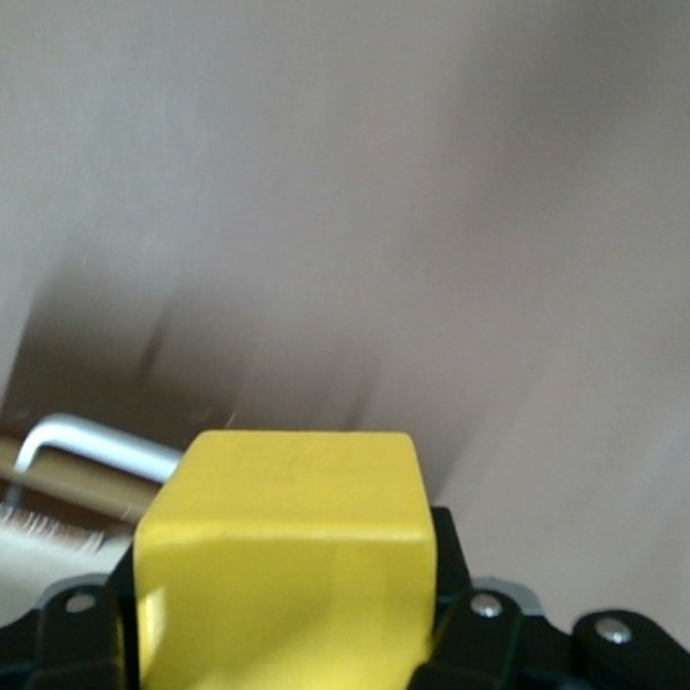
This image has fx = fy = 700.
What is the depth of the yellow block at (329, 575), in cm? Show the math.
Actual span ~ 5.3 cm
Edges: (136, 575), (433, 575)
Apparent span = 433 - 136 = 297 px
Distance from the camera = focal length * actual span / apparent span = 700 * 5.3 / 297 = 12.5 cm
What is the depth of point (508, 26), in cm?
47.9
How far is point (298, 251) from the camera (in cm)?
52.3
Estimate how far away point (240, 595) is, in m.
0.13
